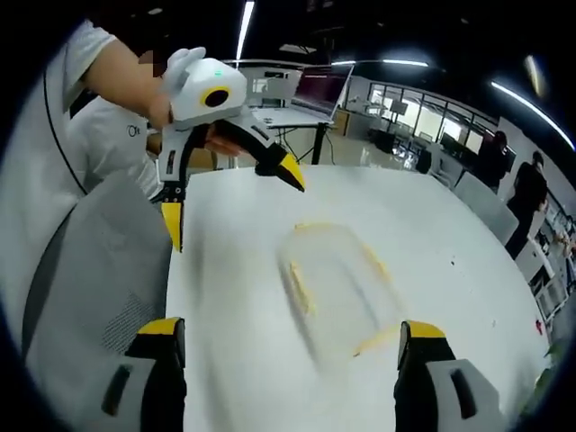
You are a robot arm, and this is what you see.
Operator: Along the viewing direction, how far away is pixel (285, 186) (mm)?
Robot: From where the picture was taken, pixel (285, 186) is about 489 millimetres away.
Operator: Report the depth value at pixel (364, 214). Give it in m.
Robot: Relative to the camera, pixel (364, 214) sits at a depth of 0.430 metres.
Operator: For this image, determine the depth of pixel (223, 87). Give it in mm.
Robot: From the lens, pixel (223, 87) is about 137 millimetres away.
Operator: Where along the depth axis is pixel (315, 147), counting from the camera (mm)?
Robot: Pixel (315, 147) has a depth from the camera of 840 millimetres.
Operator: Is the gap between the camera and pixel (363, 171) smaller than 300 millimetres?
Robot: no
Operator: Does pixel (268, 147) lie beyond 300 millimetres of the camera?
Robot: no
